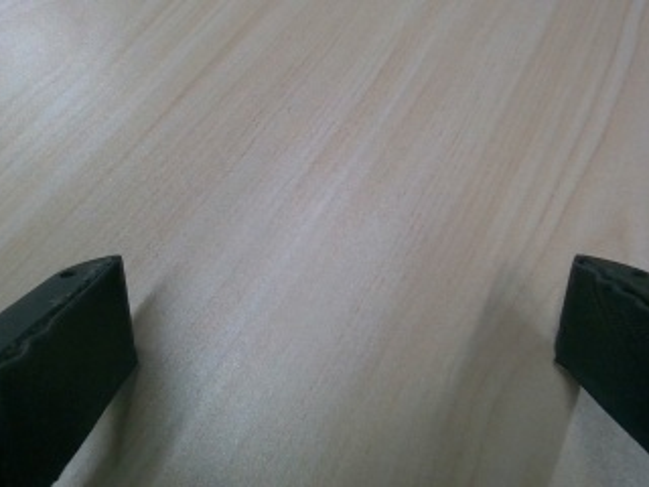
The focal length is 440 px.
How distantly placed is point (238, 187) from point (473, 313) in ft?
0.218

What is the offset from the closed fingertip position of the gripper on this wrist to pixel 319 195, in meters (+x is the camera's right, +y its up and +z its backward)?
(-0.005, 0.020, -0.003)

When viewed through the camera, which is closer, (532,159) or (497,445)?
(497,445)

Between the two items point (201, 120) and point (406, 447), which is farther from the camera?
point (201, 120)

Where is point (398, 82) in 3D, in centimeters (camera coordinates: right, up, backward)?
(2.3, 5.0, -13.7)

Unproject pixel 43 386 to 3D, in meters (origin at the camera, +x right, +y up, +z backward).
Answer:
(-0.040, -0.020, -0.060)

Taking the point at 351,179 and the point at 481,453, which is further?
the point at 351,179

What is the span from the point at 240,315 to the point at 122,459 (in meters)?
0.037

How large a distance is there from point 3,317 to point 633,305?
0.096m

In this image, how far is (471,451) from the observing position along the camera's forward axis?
0.296 ft

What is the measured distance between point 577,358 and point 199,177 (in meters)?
0.095

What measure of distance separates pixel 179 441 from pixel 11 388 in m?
0.041

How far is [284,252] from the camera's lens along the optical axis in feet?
0.355

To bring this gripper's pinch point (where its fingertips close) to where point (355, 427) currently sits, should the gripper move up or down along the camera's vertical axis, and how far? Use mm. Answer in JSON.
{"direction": "down", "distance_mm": 30}

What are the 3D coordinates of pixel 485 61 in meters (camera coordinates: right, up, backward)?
(0.051, 0.058, -0.143)

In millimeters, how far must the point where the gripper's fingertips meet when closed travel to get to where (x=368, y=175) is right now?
28

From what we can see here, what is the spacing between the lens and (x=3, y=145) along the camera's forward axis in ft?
0.387

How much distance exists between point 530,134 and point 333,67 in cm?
6.2

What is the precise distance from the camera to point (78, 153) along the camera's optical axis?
0.388 feet

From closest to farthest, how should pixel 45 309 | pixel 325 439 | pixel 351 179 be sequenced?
pixel 45 309 < pixel 325 439 < pixel 351 179

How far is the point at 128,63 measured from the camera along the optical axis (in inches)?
5.32

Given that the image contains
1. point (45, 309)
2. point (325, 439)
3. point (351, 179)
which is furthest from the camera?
point (351, 179)

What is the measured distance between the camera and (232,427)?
3.51 inches

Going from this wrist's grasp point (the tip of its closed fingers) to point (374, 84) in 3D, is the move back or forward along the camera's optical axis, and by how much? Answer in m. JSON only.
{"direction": "forward", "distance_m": 0.022}

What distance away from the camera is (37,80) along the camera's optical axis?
0.425 feet

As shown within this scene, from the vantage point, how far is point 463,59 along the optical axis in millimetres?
143

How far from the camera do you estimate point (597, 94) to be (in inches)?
5.46
